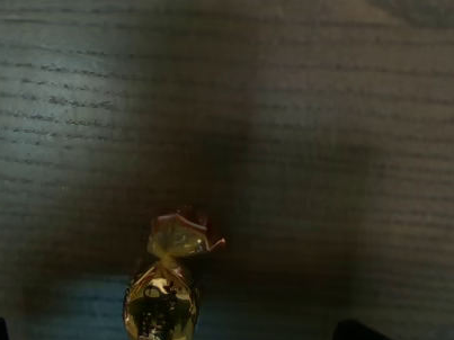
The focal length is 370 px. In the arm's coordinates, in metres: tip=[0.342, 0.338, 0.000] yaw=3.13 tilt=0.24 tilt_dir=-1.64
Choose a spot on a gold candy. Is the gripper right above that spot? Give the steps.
Gold candy: at (161, 298)
Where the gripper would land: (174, 319)
Gap right in the picture ≈ -0.004 m
Gap up in the picture ≈ 0.006 m
Picture right, in the arm's axes = (cos(yaw), sin(yaw)) = (cos(3.13), sin(3.13)) = (-1.000, 0.012)
Picture up, in the arm's axes = (-sin(yaw), cos(yaw)) = (-0.012, -1.000)
Move = gap right × picture right + gap up × picture up = -0.004 × (-1.000, 0.012) + 0.006 × (-0.012, -1.000) = (0.004, -0.006) m
Target = tip + move = (0.342, 0.338) + (0.004, -0.006) = (0.346, 0.332) m
Distance to move = √(0.004² + (-0.006)²) = 0.007 m
Lined up (within 0.02 m)? 0.007 < 0.02, so yes
